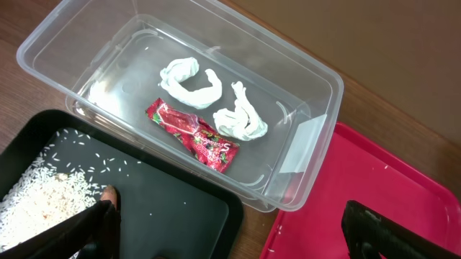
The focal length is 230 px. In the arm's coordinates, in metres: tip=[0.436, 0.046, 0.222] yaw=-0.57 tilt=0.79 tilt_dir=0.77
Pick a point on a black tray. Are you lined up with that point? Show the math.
Black tray: at (183, 213)
Where the gripper would land if it went straight down: (190, 207)
Error right in the image: about -0.009 m
Error up in the image: about -0.008 m
Image right, in the arm's axes = (cos(yaw), sin(yaw)) = (cos(-0.57), sin(-0.57)) = (0.842, -0.540)
Image up, in the arm's axes = (-sin(yaw), cos(yaw)) = (0.540, 0.842)
Move = error right * image right + error up * image up = -0.009 * (0.842, -0.540) + (-0.008) * (0.540, 0.842) = (-0.012, -0.002) m
Target = tip + move = (0.436, 0.046) + (-0.012, -0.002) = (0.424, 0.044) m
Distance to move = sqrt((-0.012)^2 + (-0.002)^2) = 0.012 m
Lined up (within 0.02 m)? 0.012 < 0.02, so yes
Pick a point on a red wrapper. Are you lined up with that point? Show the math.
Red wrapper: at (212, 148)
Where the gripper would land if it went straight down: (190, 207)
Error right in the image: about 0.023 m
Error up in the image: about 0.077 m
Image right, in the arm's axes = (cos(yaw), sin(yaw)) = (cos(-0.57), sin(-0.57)) = (0.842, -0.540)
Image up, in the arm's axes = (-sin(yaw), cos(yaw)) = (0.540, 0.842)
Move = error right * image right + error up * image up = 0.023 * (0.842, -0.540) + 0.077 * (0.540, 0.842) = (0.061, 0.052) m
Target = tip + move = (0.436, 0.046) + (0.061, 0.052) = (0.497, 0.098) m
Distance to move = sqrt(0.061^2 + 0.052^2) = 0.080 m
Lined up (within 0.02 m)? 0.080 >= 0.02, so no
